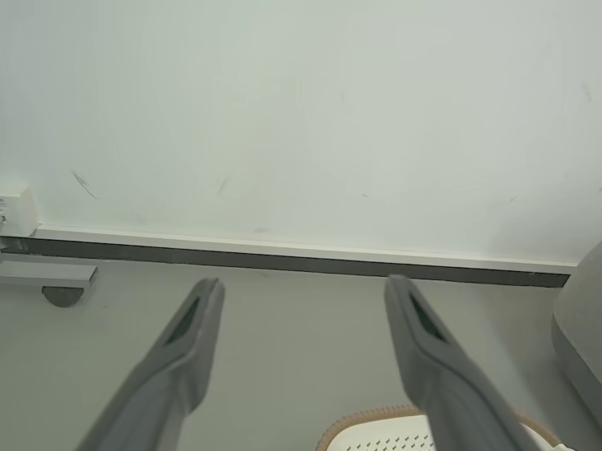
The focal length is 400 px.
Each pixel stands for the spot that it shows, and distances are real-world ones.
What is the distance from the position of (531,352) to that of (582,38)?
562 mm

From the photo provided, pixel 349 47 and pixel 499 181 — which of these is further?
pixel 499 181

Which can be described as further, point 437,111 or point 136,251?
point 136,251

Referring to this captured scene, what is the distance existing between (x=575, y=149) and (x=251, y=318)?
694 millimetres

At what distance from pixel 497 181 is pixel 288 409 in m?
0.586

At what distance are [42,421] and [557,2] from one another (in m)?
0.995

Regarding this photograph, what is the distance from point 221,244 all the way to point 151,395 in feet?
2.550

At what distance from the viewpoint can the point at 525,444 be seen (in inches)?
2.35

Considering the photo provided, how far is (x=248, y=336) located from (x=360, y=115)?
0.442 metres

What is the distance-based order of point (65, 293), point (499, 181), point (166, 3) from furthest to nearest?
1. point (499, 181)
2. point (65, 293)
3. point (166, 3)

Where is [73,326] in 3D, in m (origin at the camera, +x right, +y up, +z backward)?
(-0.399, -0.178, -0.683)

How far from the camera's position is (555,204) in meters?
0.835

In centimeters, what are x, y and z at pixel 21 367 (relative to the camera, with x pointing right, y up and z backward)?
(-44.0, -22.4, -60.0)

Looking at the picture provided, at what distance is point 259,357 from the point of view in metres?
0.674

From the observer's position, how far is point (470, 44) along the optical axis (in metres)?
0.673

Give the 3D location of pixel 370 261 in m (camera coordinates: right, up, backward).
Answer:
(0.152, -0.080, -0.874)

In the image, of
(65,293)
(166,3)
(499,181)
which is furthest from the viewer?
(499,181)

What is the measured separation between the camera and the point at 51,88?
2.207 ft

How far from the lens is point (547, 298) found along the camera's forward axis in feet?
2.984

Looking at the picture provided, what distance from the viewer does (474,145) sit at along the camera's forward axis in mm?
761

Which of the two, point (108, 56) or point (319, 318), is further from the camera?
point (319, 318)

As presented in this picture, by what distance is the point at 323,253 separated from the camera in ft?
2.820

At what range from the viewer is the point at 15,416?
0.533 metres
